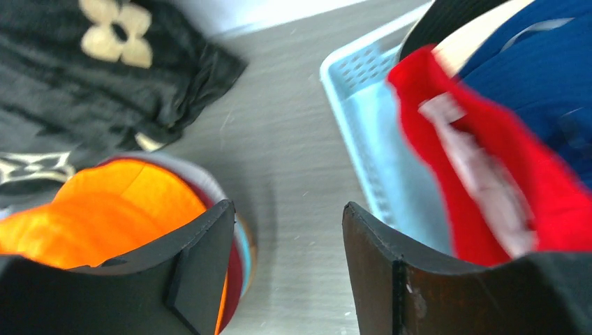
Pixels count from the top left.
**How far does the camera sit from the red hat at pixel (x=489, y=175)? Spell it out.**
twenty-four centimetres

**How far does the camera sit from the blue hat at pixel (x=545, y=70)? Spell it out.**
twenty-four centimetres

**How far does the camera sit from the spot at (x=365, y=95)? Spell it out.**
thirty-nine centimetres

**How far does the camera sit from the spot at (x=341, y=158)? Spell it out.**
thirty-nine centimetres

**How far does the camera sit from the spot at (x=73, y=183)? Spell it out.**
thirty centimetres

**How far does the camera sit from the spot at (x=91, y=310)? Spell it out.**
five centimetres

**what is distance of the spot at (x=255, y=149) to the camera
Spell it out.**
forty-four centimetres

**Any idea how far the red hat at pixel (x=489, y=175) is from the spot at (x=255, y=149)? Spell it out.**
twenty-nine centimetres

